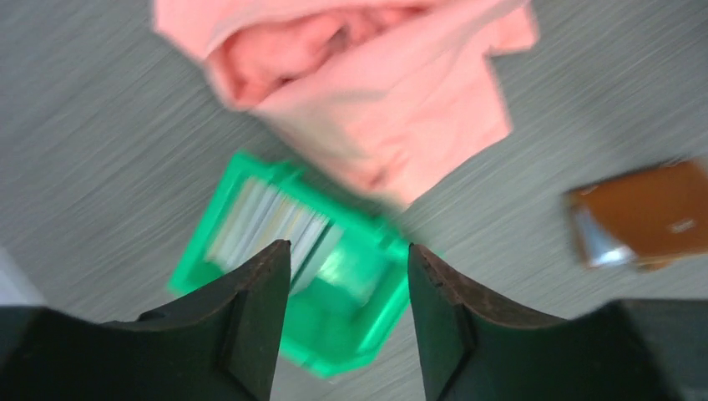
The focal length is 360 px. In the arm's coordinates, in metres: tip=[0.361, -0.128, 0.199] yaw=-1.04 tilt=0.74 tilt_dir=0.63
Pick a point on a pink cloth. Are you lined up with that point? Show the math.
Pink cloth: at (365, 75)
Going straight down, the gripper lands at: (368, 198)
Error right in the image ≈ 0.001 m
Error up in the image ≈ 0.089 m
Image right, in the arm's axes = (cos(yaw), sin(yaw)) = (cos(-1.04), sin(-1.04)) = (0.506, -0.862)
Image up, in the arm's axes = (-sin(yaw), cos(yaw)) = (0.862, 0.506)
Move = error right × image right + error up × image up = 0.001 × (0.506, -0.862) + 0.089 × (0.862, 0.506) = (0.077, 0.044) m
Target = tip + move = (0.361, -0.128) + (0.077, 0.044) = (0.438, -0.084) m
Distance to move = √(0.077² + 0.044²) = 0.089 m
Lined up (within 0.02 m)? 0.089 ≥ 0.02, so no
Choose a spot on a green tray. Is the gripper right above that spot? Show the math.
Green tray: at (337, 329)
Going straight down, the gripper lands at: (368, 198)
Error right in the image ≈ -0.027 m
Error up in the image ≈ -0.120 m
Image right, in the arm's axes = (cos(yaw), sin(yaw)) = (cos(-1.04), sin(-1.04)) = (0.506, -0.862)
Image up, in the arm's axes = (-sin(yaw), cos(yaw)) = (0.862, 0.506)
Move = error right × image right + error up × image up = -0.027 × (0.506, -0.862) + (-0.120) × (0.862, 0.506) = (-0.117, -0.037) m
Target = tip + move = (0.361, -0.128) + (-0.117, -0.037) = (0.244, -0.165) m
Distance to move = √((-0.117)² + (-0.037)²) = 0.123 m
Lined up (within 0.02 m)? 0.123 ≥ 0.02, so no
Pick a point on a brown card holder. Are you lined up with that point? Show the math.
Brown card holder: at (647, 205)
Going straight down, the gripper lands at: (368, 198)
Error right in the image ≈ 0.229 m
Error up in the image ≈ -0.003 m
Image right, in the arm's axes = (cos(yaw), sin(yaw)) = (cos(-1.04), sin(-1.04)) = (0.506, -0.862)
Image up, in the arm's axes = (-sin(yaw), cos(yaw)) = (0.862, 0.506)
Move = error right × image right + error up × image up = 0.229 × (0.506, -0.862) + (-0.003) × (0.862, 0.506) = (0.113, -0.199) m
Target = tip + move = (0.361, -0.128) + (0.113, -0.199) = (0.474, -0.327) m
Distance to move = √(0.113² + (-0.199)²) = 0.229 m
Lined up (within 0.02 m)? 0.229 ≥ 0.02, so no
